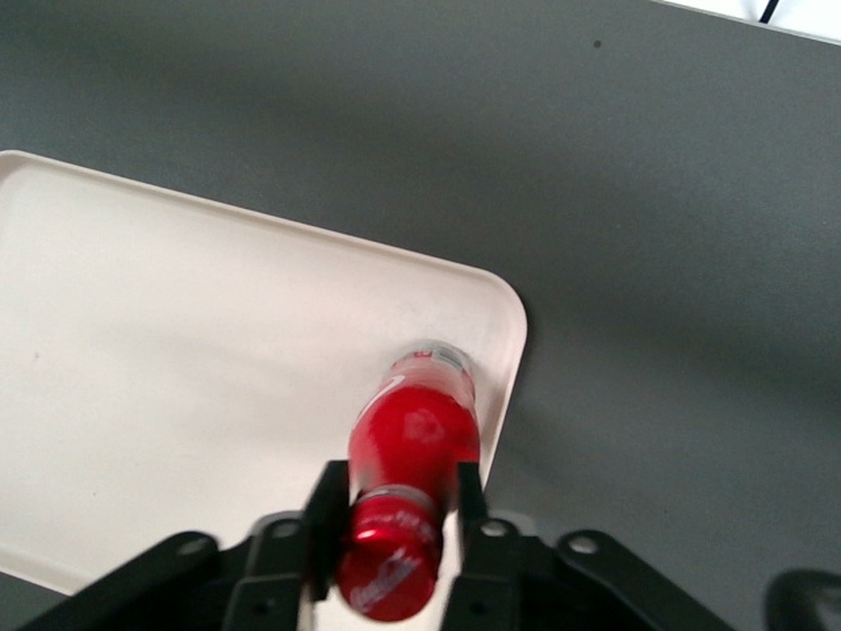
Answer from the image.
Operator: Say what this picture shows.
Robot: A black two-fingered gripper is holding a red bottle at the corner of a pale tray on a grey surface.
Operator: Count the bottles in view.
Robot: Just one
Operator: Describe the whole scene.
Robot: A black gripper holds a red bottle by its neck over the corner of a cream-coloured tray. The tray rests on a plain dark grey surface. A bit of something white with a thin black line across it shows in the top right corner.
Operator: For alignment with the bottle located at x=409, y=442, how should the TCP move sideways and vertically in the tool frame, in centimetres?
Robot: 0.5cm right; 1.5cm up
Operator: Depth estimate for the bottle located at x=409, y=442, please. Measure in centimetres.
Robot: 15.3cm
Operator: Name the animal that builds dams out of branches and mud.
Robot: The beaver
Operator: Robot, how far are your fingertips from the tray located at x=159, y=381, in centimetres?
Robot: 22.8cm
